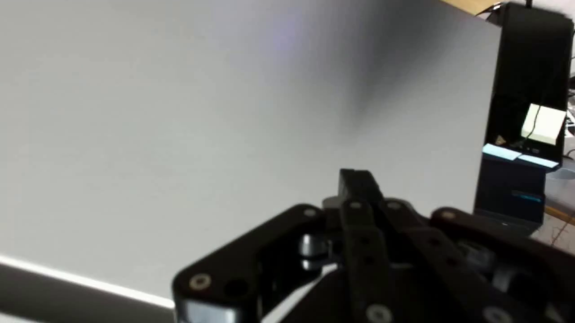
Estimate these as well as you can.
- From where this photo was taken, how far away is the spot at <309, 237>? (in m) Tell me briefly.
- The camera sees the spot at <309, 237> at a depth of 0.116 meters.
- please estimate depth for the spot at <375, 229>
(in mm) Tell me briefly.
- The range from the camera to the spot at <375, 229> is 103 millimeters.
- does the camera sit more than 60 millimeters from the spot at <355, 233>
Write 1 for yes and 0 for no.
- 1
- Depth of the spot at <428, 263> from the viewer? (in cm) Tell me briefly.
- The camera sees the spot at <428, 263> at a depth of 8.9 centimeters.
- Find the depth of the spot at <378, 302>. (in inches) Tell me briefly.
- The camera is separated from the spot at <378, 302> by 2.8 inches.
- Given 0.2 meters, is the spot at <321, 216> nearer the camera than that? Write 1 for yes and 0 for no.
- 1
